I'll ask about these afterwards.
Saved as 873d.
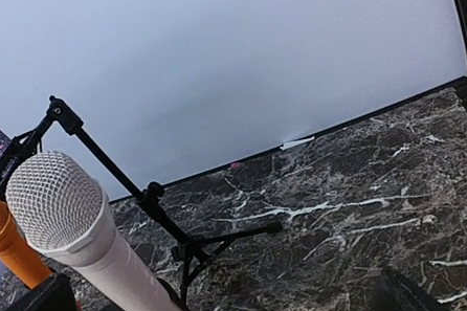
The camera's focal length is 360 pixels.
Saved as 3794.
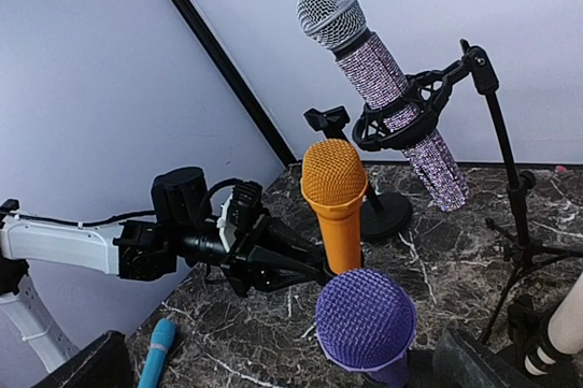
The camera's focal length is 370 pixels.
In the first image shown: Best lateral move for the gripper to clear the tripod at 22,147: right.
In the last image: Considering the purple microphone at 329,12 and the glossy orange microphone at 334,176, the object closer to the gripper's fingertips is the glossy orange microphone.
